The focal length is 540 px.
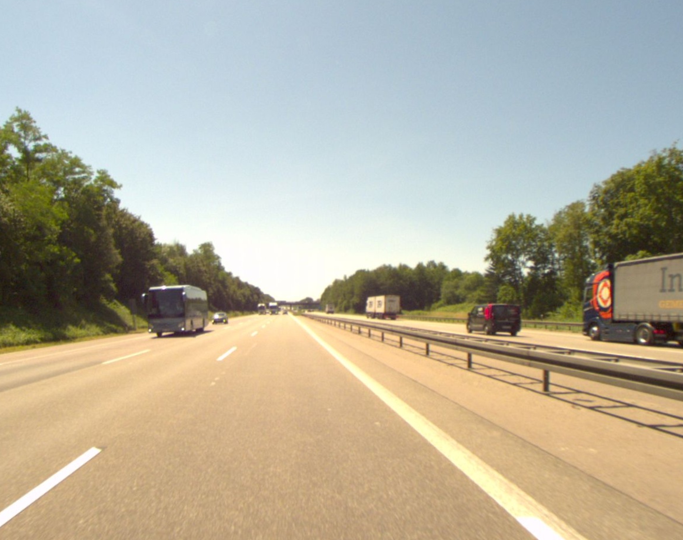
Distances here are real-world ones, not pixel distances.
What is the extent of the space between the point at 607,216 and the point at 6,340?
69.2 metres

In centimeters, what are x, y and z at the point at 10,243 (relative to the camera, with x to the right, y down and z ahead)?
(-2135, -168, 3222)

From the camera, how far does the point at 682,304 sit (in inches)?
936

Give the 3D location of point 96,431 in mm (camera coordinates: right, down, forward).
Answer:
(-3586, 2332, 7178)

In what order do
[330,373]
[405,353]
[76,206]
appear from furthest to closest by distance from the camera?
[76,206] > [405,353] > [330,373]

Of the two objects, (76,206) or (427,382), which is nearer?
(427,382)

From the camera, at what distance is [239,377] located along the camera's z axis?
13.1 m

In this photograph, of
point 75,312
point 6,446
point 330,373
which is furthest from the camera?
point 75,312

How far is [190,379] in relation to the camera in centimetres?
1280

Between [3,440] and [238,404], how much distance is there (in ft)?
12.4

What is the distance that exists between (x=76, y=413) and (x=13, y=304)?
3047 centimetres

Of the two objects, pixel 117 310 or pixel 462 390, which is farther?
pixel 117 310

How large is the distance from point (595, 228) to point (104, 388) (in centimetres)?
7240

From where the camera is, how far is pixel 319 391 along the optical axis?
1066 cm

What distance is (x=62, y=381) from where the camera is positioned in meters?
12.7

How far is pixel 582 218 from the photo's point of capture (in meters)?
79.2

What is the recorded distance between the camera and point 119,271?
2402 inches

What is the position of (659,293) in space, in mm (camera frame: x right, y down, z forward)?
(13516, 1201, 25130)

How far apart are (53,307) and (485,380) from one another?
122 feet

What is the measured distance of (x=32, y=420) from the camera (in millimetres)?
8049

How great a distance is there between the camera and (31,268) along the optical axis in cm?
3386

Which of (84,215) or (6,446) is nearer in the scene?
(6,446)

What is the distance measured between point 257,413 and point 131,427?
197 centimetres
